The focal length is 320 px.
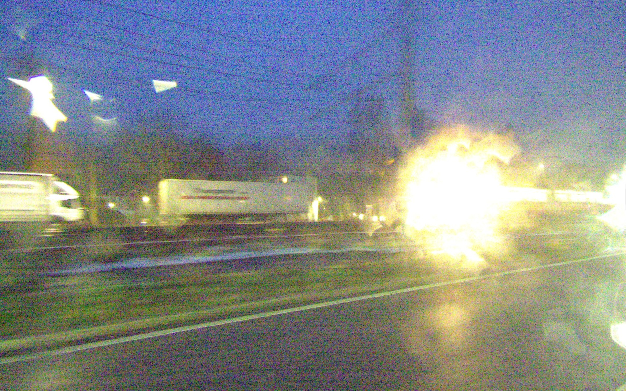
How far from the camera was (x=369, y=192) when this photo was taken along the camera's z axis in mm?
49425

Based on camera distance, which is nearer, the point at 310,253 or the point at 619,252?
the point at 310,253

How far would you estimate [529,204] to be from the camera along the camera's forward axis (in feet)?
88.4

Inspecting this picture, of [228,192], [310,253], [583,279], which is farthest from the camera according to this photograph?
[228,192]

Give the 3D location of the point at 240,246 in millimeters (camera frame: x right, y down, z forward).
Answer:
(-2019, 1254, 8677)

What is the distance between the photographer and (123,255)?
23.2ft

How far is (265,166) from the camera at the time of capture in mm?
42830

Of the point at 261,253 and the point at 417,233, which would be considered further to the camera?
the point at 417,233

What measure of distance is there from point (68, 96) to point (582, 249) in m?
13.3

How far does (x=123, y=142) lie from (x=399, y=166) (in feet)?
100.0

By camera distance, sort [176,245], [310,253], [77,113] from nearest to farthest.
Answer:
[77,113] < [176,245] < [310,253]

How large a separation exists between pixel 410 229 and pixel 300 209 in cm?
2123

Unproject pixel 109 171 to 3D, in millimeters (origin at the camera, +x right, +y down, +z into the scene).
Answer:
(-21453, -2598, 33459)

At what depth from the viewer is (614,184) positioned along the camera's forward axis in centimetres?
3671

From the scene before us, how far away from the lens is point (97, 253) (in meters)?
7.06

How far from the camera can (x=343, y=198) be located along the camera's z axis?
46.4 m

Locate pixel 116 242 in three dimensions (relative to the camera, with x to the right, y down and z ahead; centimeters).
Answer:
(-461, 99, 745)

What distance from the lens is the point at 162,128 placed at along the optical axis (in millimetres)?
35531

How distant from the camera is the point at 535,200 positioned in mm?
27303

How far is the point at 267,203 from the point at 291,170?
49.4m

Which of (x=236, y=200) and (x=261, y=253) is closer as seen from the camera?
(x=261, y=253)

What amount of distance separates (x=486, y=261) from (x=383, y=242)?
304 cm

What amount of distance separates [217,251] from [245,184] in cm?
2227
